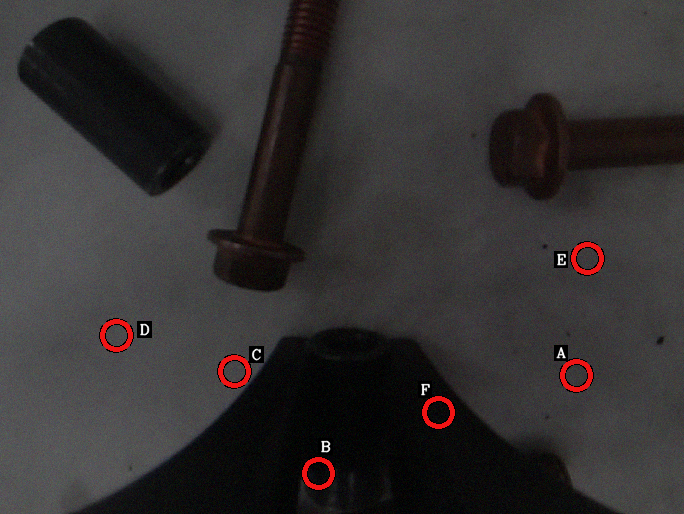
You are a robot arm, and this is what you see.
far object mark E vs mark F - Mark E.
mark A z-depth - 12.0 cm.
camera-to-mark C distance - 12.4 cm.
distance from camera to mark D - 12.4 cm.
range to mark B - 11.0 cm.
